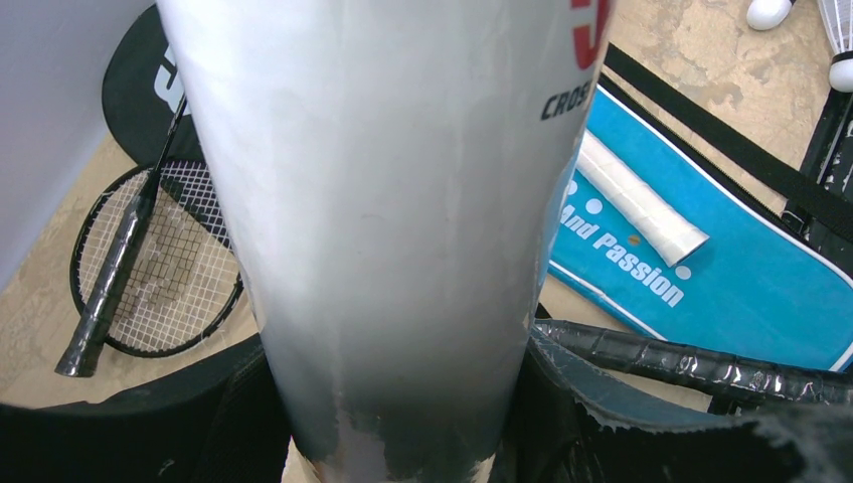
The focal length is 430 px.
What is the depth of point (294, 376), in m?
0.085
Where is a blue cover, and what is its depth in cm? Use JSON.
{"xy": [753, 301], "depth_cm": 27.5}
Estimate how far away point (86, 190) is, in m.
0.523
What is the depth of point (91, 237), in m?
0.464
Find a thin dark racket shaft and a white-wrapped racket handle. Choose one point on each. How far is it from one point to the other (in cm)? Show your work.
Thin dark racket shaft: at (753, 381), depth ≈ 23.5 cm
White-wrapped racket handle: at (673, 236), depth ≈ 28.8 cm
Difference across the image ≈ 8.2 cm
Depth difference = 28.8 - 23.5 = 5.3 cm
Total distance = sqrt(difference across the image^2 + depth difference^2) = sqrt(8.2^2 + 5.3^2) = 9.8 cm
